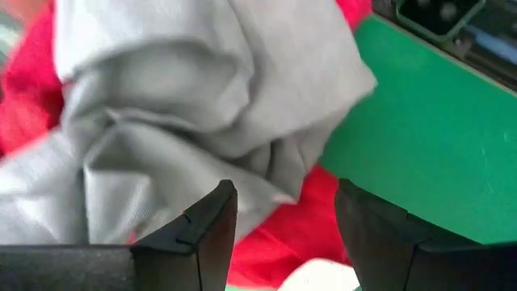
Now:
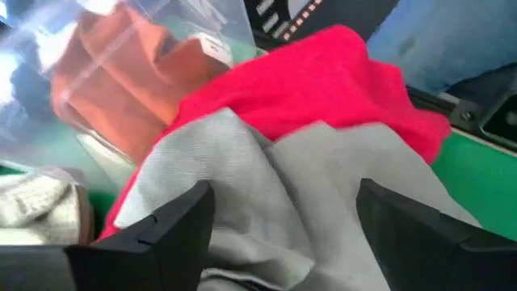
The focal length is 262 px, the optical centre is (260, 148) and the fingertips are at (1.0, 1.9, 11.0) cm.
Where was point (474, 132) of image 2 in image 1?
[390, 17]
